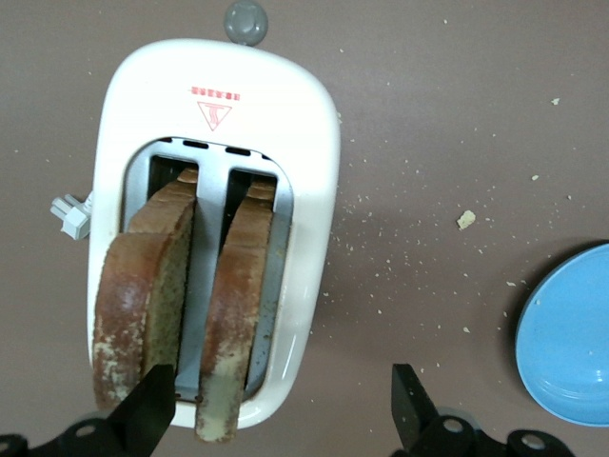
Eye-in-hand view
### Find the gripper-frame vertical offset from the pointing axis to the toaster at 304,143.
Up by 105mm.

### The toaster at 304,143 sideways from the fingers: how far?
Right by 9mm.

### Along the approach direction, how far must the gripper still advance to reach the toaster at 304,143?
About 32mm.

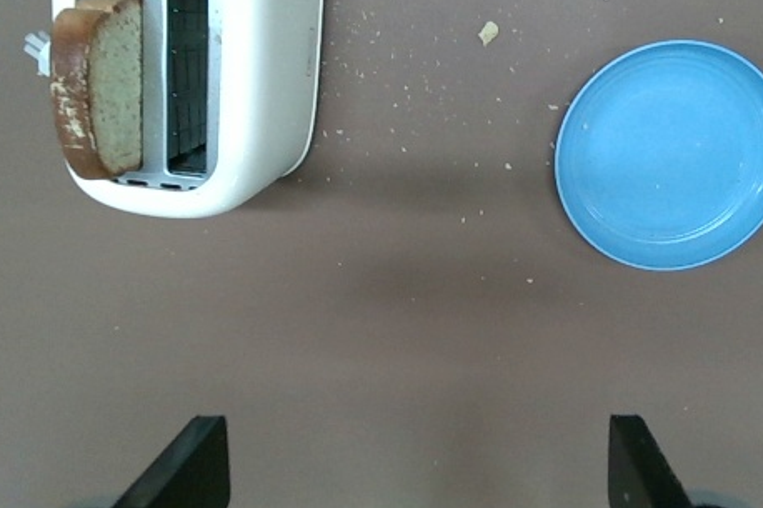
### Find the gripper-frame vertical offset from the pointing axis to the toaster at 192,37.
Up by 136mm.

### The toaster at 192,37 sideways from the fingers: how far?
Left by 167mm.

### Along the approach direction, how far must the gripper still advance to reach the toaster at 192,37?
About 270mm.

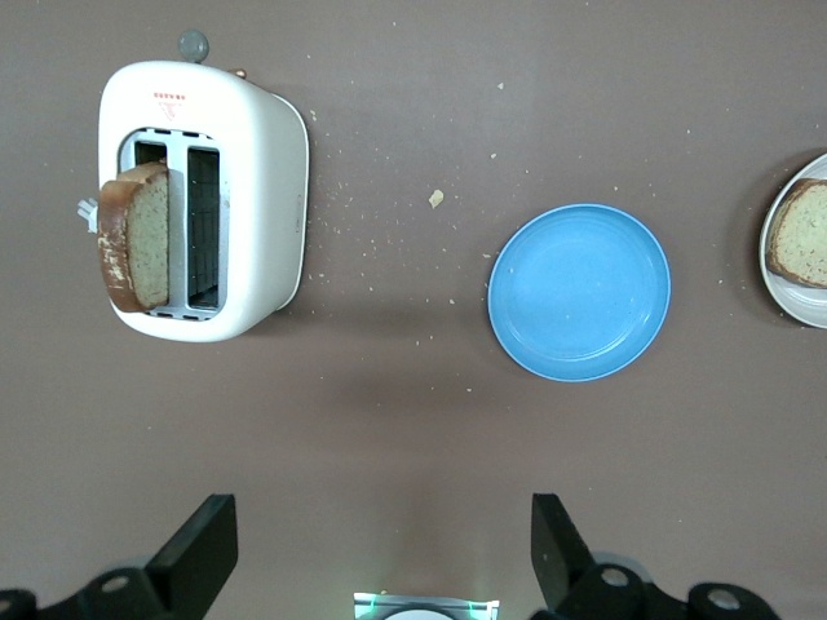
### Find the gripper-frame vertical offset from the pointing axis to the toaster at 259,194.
Up by 138mm.

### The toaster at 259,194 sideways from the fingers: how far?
Left by 118mm.

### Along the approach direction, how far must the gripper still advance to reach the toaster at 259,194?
About 250mm.

